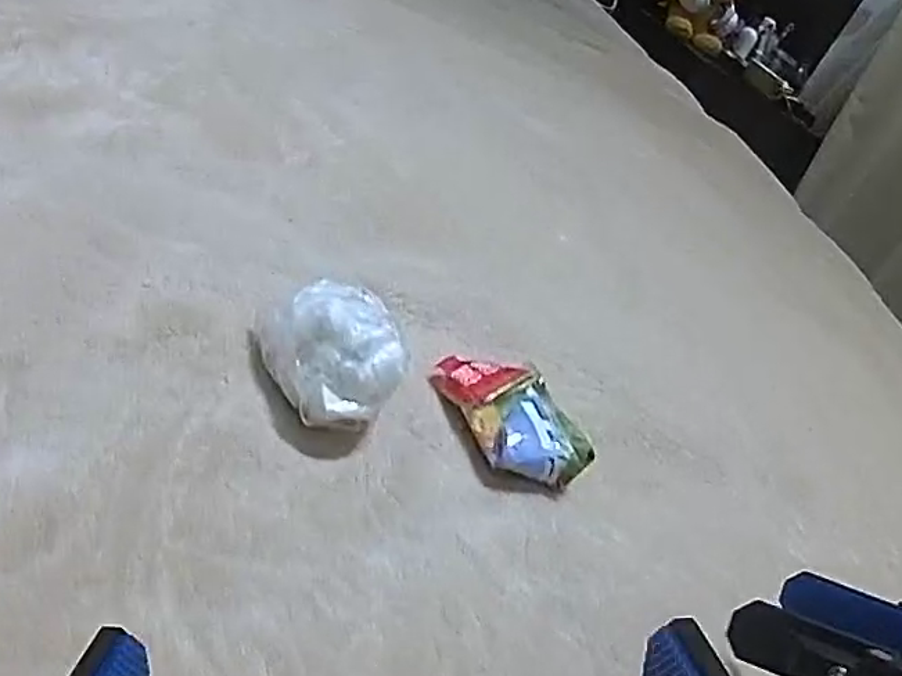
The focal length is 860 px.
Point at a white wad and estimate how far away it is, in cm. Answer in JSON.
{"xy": [333, 369], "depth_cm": 29.7}
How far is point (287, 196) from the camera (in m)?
0.410
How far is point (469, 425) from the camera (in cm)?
34.8
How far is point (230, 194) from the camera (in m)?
0.385
